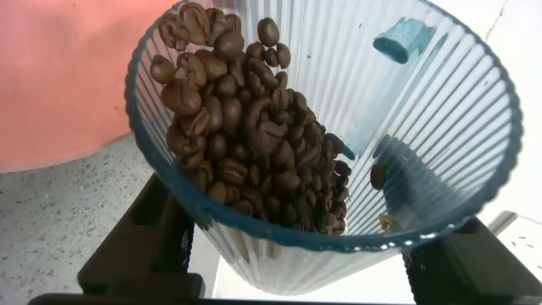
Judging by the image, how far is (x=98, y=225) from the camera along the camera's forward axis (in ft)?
0.700

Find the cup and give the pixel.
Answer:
(407,126)

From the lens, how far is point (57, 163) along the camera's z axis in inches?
3.07

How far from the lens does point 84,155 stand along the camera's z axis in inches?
3.37

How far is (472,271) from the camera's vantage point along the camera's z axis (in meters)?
0.070

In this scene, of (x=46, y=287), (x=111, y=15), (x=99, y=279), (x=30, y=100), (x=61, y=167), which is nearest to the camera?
(x=99, y=279)

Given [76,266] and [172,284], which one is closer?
[172,284]

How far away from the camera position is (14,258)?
0.156 m

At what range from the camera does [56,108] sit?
9.2cm

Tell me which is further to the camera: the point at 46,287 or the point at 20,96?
the point at 46,287

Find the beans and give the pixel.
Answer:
(245, 136)

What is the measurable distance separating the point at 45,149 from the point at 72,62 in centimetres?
4.7

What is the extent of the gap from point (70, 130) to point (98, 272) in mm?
49

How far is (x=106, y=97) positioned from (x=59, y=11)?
0.137 feet

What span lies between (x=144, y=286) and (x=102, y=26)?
108 millimetres

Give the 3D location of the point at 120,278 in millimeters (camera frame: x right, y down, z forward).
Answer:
(-35, 29, 63)

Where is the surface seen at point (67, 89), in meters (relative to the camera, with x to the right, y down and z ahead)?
(-0.074, -0.023, 0.100)

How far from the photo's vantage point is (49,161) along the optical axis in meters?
0.076

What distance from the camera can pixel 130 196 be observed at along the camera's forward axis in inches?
9.29

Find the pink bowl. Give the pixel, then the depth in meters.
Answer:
[66, 75], 0.103 meters
